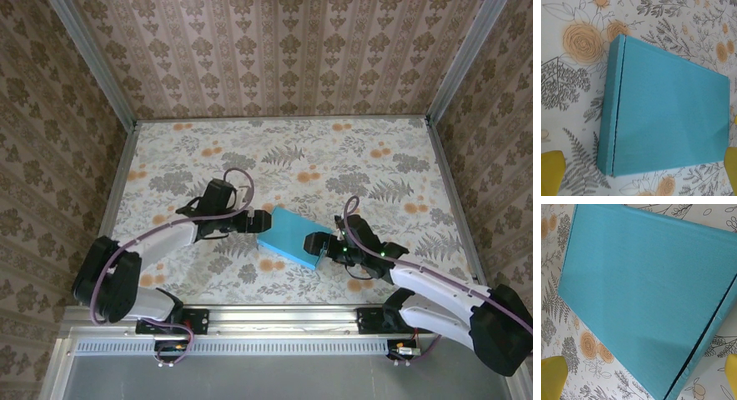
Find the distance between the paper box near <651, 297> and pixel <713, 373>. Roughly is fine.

Roughly 77 mm

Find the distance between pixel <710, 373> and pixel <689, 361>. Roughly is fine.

Roughly 35 mm

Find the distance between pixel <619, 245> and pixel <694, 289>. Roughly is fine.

Roughly 81 mm

